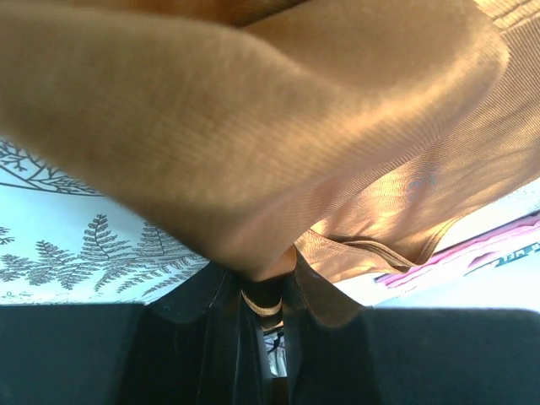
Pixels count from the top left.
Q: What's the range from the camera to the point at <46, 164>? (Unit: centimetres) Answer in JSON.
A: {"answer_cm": 7.3}
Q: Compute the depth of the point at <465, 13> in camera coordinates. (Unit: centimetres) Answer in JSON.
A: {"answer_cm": 6.6}
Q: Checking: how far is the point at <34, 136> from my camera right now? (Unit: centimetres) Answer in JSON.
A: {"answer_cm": 6.3}
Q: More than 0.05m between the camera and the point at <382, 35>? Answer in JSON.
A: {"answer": true}
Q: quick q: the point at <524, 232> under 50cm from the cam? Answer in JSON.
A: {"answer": true}
